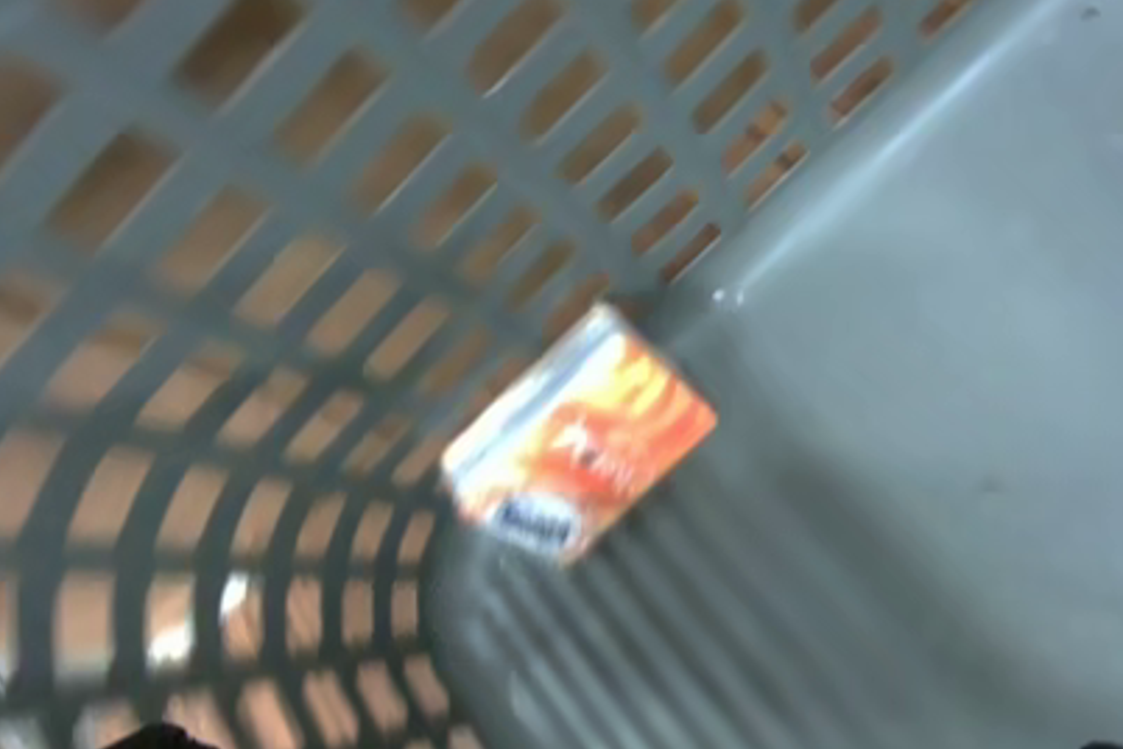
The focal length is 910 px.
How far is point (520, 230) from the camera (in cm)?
24.1
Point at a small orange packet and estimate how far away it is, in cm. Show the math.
Location: (585, 434)
Edge pixels: (487, 528), (662, 359)
Size in pixels = √((662 − 487)² + (528 − 359)²) = 243 px
Real size ≈ 7.5 cm
Distance = focal length × real size ÷ size in pixels = 910 × 7.5 ÷ 243 = 28.1 cm
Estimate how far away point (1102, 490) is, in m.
0.268
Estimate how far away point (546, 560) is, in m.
0.323
